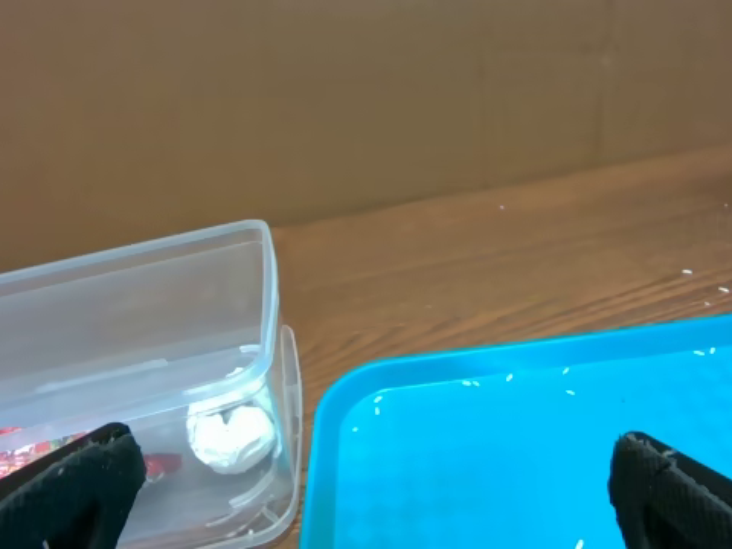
* **front-most of the tub at (86, 328), the tissue at (231, 435):** The tissue
* **front-most of the point at (131, 487), the point at (168, 410):** The point at (131, 487)
* **camera range to the point at (180, 456):** 29.8 cm
* **the point at (478, 180) range from camera:** 62.1 cm
* **the tissue at (231, 435) → the point at (613, 301) length:** 30.0 cm
* **far object the point at (600, 488) vs the point at (613, 301):** The point at (613, 301)
* **the point at (168, 410) ↔ the tub at (86, 328) distance:** 21.7 cm
